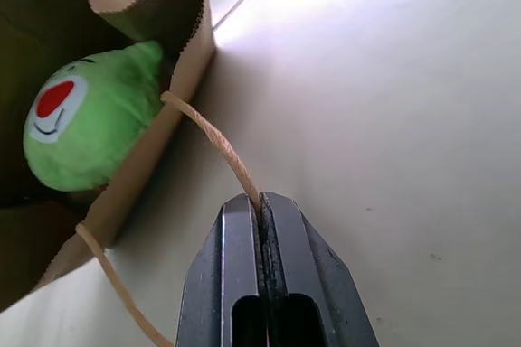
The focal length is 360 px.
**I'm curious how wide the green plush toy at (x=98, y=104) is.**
Side to side, the width of the green plush toy at (x=98, y=104) is about 0.063 m.

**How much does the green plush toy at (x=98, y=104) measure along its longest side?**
The actual length of the green plush toy at (x=98, y=104) is close to 0.098 m.

